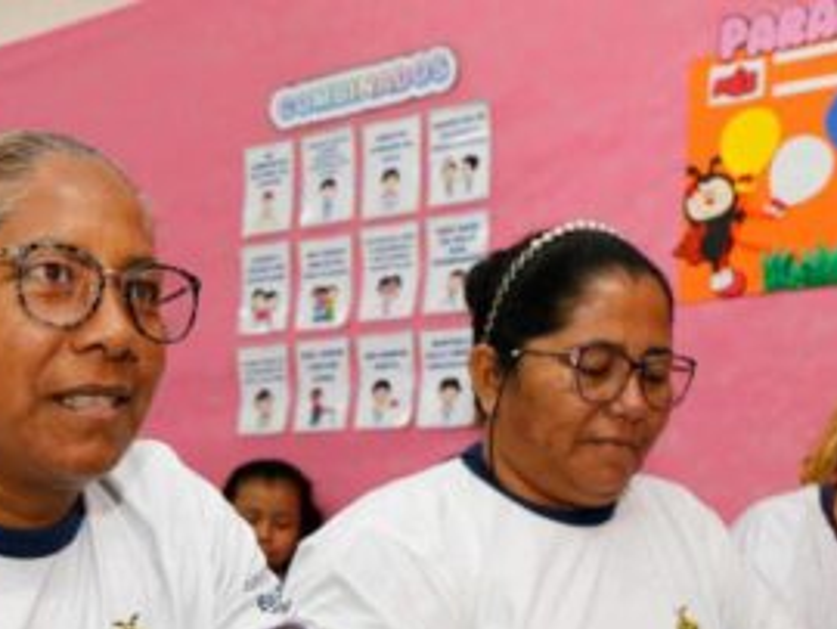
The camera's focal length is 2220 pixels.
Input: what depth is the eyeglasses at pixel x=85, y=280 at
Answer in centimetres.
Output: 118.3 centimetres
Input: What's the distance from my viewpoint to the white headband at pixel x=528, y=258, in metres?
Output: 1.680 metres
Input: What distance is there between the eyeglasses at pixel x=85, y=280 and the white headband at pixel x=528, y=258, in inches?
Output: 22.8 inches
